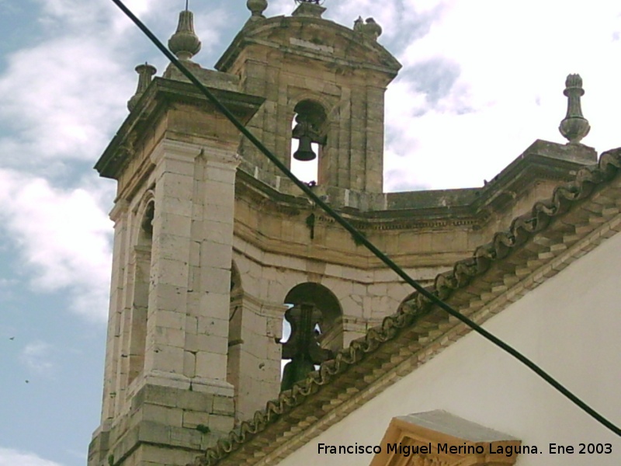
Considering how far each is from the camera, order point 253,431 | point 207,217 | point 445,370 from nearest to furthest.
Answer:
point 445,370 → point 253,431 → point 207,217

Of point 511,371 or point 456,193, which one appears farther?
point 456,193

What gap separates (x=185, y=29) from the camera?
59.7 feet

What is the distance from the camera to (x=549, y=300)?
35.7 ft

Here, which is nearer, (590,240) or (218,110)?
(590,240)

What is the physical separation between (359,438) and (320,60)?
25.1 ft

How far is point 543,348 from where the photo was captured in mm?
10758

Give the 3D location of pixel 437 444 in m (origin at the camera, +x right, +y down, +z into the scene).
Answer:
(0.78, 1.30, 11.37)

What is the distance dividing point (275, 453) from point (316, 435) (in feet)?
2.02

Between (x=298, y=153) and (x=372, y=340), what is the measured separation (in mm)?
7504

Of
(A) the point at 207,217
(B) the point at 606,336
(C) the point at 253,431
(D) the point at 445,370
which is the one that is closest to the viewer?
(B) the point at 606,336

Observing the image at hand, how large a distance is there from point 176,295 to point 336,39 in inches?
163

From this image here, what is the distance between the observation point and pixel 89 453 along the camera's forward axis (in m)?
18.1

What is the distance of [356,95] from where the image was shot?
2012 cm

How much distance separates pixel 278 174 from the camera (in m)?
19.4

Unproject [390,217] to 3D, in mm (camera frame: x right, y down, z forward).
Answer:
(846, -159, 19406)

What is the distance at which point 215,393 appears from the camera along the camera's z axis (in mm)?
17016

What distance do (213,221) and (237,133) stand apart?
3.16 feet

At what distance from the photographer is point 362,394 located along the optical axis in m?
13.1

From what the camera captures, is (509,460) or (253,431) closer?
(509,460)

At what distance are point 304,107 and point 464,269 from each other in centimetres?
879

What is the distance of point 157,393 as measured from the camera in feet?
55.1

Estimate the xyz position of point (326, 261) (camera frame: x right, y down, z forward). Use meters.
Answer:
(0.17, 0.30, 19.34)
